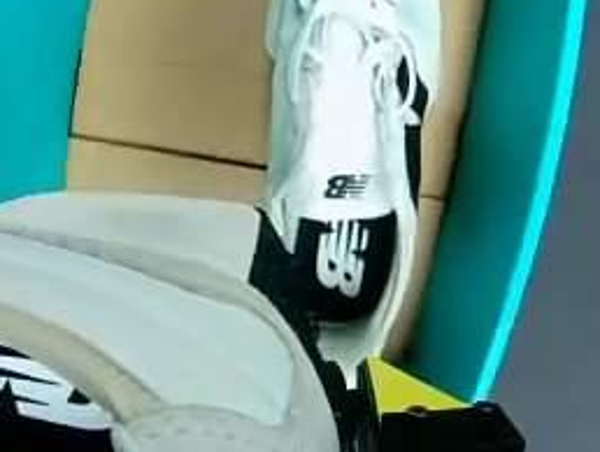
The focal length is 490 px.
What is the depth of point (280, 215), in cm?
24.4
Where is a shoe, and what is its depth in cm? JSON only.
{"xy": [356, 8], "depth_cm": 23.6}
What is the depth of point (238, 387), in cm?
7.7
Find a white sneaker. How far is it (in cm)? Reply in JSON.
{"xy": [129, 299], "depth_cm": 8.1}
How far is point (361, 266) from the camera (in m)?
0.302
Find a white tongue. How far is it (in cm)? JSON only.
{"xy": [345, 182], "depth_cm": 23.7}
